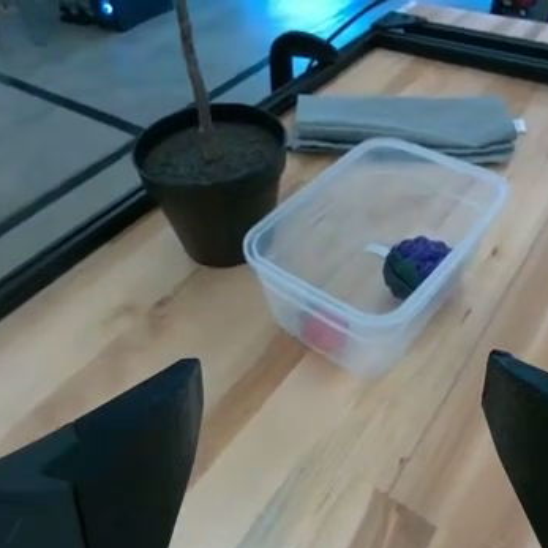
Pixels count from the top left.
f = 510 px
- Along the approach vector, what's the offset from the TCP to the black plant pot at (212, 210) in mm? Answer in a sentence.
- Along where the gripper points, the separation between its tips and the black plant pot is 280 millimeters.
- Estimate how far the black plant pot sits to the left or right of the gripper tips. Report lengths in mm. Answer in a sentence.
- Measured left/right from the fingertips, the black plant pot sits 70 millimeters to the left.
